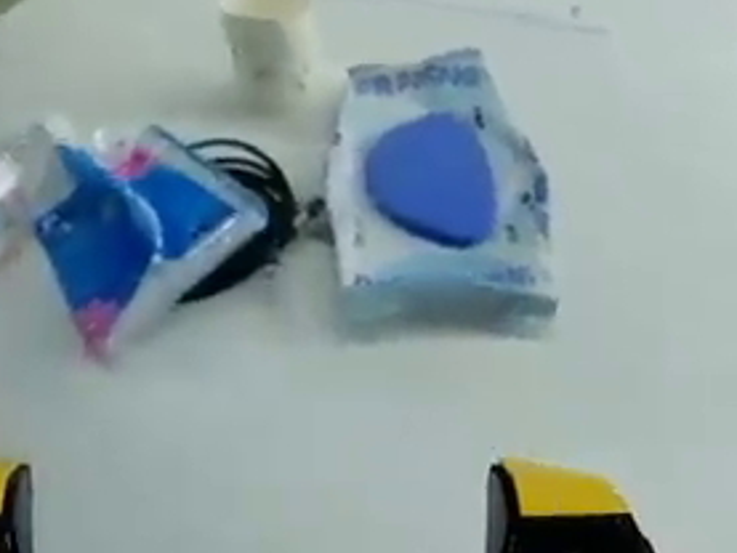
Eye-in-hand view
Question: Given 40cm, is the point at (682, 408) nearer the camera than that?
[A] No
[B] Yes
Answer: B

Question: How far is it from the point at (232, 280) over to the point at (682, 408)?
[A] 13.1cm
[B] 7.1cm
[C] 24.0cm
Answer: C

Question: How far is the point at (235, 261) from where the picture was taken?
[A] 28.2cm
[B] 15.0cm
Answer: A

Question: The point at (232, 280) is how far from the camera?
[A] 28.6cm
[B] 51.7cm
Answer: A

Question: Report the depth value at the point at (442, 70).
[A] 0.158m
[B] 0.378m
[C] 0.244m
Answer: B

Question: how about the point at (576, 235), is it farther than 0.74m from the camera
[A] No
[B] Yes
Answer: A

